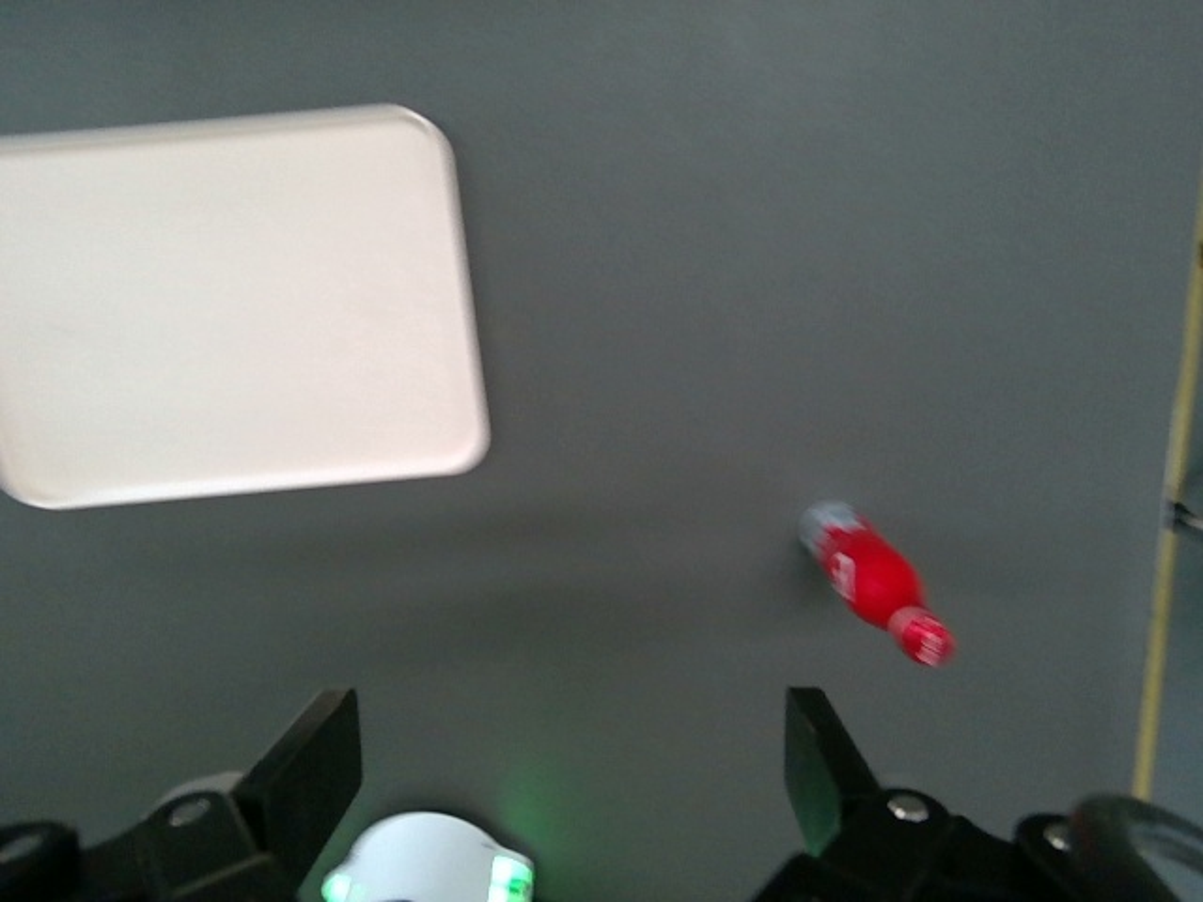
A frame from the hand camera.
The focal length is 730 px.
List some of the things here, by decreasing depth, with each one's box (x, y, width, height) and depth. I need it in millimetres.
white tray: [0, 105, 489, 402]; 535 mm
red bottle: [801, 502, 154, 165]; 481 mm

